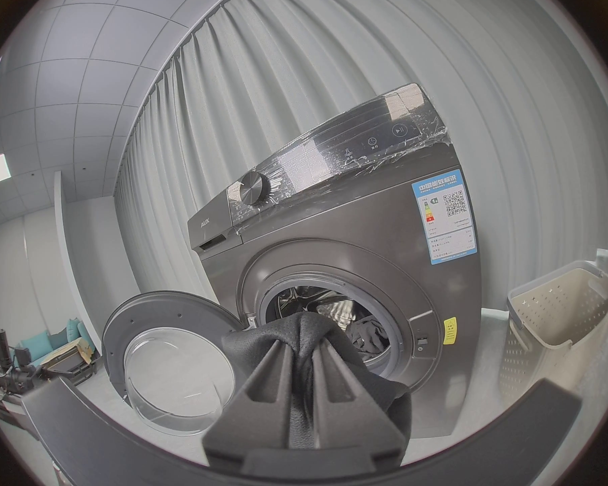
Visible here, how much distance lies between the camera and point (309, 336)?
79 mm

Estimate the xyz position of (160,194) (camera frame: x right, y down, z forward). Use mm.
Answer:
(-1422, -489, 1386)

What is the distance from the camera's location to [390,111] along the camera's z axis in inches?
7.09

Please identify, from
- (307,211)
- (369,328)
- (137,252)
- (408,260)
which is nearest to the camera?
(408,260)

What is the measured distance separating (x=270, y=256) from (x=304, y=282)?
0.282 feet

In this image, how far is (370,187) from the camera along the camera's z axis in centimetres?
21.9

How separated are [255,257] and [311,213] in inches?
6.41

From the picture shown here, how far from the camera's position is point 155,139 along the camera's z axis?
4.246ft

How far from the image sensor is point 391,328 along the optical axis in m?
0.261

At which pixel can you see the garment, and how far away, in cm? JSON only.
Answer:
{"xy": [271, 341], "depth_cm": 8.3}

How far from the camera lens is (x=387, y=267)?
242 mm

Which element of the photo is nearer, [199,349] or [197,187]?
[199,349]

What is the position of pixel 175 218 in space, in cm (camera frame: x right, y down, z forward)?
(-113.1, -21.9, 131.9)

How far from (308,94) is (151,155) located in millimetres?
1841

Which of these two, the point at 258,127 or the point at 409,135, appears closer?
the point at 409,135

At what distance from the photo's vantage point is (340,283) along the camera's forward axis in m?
0.281

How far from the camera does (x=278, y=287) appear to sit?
344 millimetres

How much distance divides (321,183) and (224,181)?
3.185 ft
